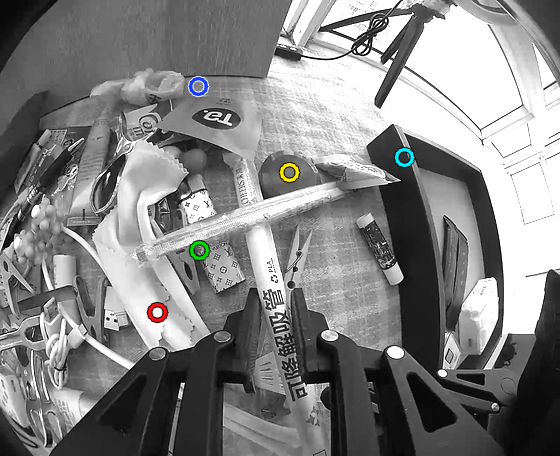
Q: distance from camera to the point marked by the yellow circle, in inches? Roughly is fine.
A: The depth is 6 inches.
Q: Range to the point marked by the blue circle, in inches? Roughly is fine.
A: Roughly 6 inches.
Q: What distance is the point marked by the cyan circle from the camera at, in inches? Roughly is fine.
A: Roughly 6 inches.
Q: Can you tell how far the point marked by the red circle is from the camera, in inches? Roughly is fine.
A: Close to 4 inches.
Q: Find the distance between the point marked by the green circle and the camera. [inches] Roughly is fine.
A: Roughly 5 inches from the viewpoint.
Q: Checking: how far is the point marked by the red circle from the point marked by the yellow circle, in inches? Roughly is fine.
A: Close to 5 inches.
